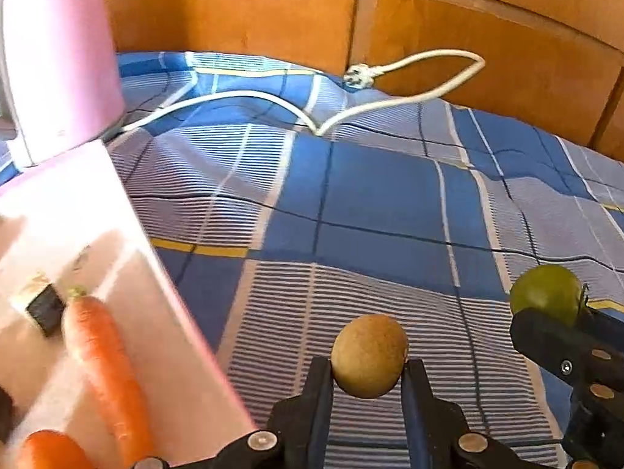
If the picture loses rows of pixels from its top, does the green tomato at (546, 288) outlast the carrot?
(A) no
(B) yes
A
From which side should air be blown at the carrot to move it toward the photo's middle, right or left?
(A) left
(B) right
A
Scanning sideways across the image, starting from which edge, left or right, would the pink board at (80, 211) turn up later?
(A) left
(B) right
B
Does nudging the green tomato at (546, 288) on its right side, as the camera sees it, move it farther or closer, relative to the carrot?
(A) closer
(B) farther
A
